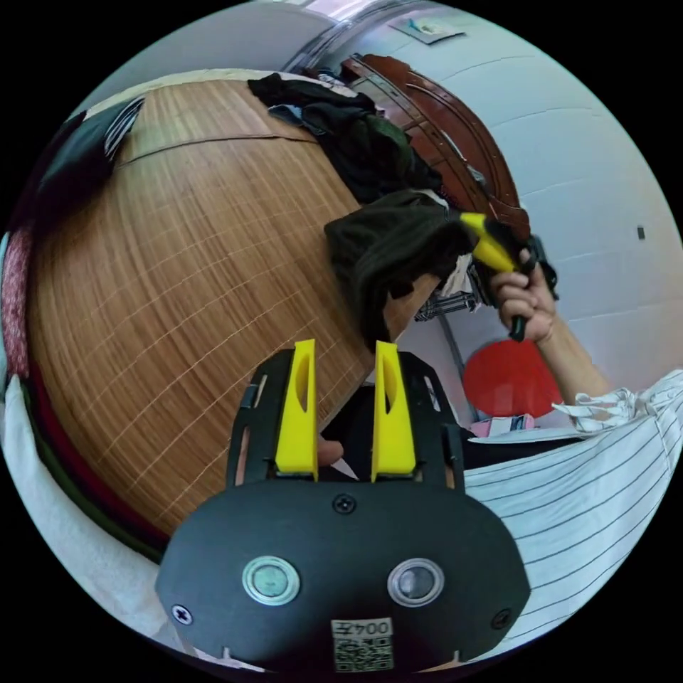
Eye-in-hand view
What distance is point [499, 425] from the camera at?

The depth at point [499, 425] is 2381mm.

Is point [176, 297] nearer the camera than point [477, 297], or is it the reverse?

Looking at point [176, 297] and point [477, 297], the camera sits closer to point [176, 297].

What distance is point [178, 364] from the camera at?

Relative to the camera, point [178, 364] sits at a depth of 278mm.

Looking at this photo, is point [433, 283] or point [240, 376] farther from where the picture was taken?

Depth comparison of point [433, 283] and point [240, 376]: the farther is point [433, 283].

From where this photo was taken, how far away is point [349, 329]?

Along the camera's viewing axis, point [349, 329] is 516mm out.

